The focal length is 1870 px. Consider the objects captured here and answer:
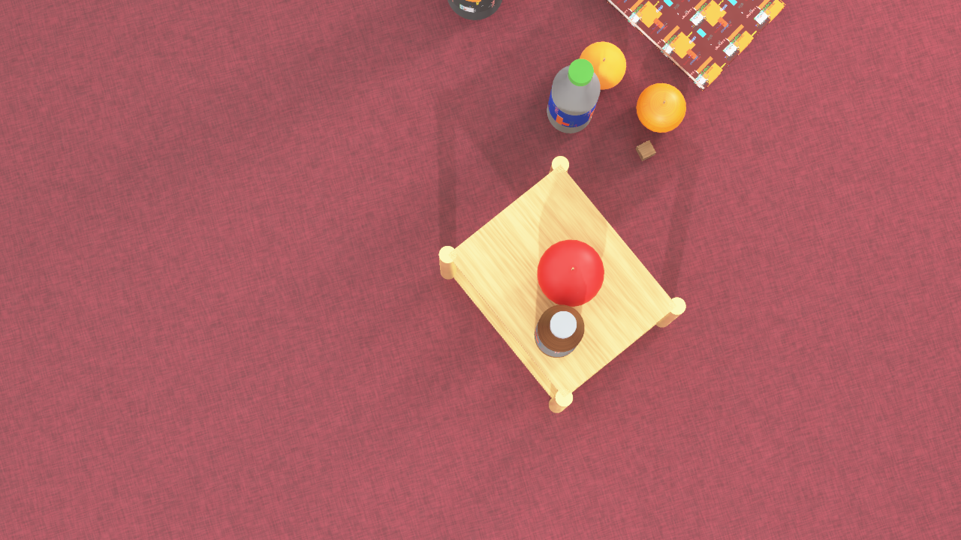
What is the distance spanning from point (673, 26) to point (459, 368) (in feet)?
1.739

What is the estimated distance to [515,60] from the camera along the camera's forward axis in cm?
246.2

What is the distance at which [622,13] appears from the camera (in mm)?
2470

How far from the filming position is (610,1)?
2.463m

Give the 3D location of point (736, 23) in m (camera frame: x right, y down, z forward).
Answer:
(0.336, -0.324, 2.453)

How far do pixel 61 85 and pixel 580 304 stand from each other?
0.766 metres

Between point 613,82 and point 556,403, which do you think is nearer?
point 556,403

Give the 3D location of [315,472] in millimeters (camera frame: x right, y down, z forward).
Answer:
(-211, 261, 2393)

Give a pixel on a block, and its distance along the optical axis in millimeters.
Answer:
[646, 151], 2430 millimeters

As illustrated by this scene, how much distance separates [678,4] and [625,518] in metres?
0.676

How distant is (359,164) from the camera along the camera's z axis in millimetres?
2442

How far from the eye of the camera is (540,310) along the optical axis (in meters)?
2.253

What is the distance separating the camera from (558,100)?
230.9 centimetres

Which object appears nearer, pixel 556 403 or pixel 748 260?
pixel 556 403

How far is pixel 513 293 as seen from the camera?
2255 mm

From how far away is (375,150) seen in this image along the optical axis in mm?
2445

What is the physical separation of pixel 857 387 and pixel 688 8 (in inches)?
21.34
